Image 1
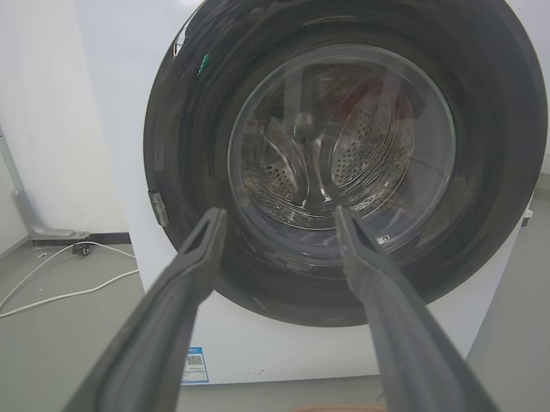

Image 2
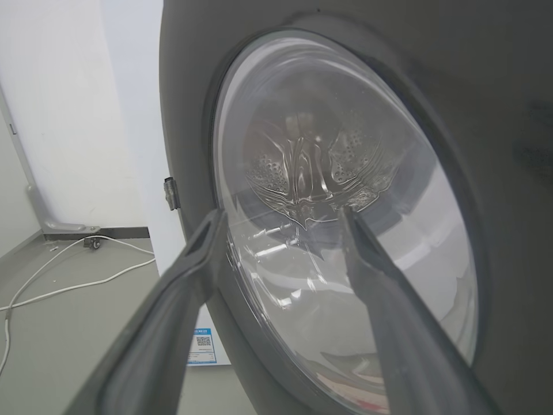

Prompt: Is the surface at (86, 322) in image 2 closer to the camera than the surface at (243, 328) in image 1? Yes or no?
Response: No.

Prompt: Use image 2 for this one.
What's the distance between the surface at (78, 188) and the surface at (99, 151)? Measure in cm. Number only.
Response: 18.9

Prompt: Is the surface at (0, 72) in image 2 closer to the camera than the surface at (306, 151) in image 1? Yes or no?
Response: No.

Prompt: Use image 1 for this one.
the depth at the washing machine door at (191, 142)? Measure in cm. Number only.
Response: 34.2

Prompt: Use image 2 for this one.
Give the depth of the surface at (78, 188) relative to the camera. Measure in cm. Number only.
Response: 108.3

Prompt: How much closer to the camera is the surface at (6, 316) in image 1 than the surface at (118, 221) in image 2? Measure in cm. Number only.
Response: 33.4

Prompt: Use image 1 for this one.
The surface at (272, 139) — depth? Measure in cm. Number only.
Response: 40.7

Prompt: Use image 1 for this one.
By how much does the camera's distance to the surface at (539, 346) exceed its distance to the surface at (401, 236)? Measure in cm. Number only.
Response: 21.0

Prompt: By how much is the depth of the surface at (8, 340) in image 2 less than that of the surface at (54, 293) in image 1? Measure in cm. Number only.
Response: 14.9

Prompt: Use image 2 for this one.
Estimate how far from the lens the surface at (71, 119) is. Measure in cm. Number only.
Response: 95.7

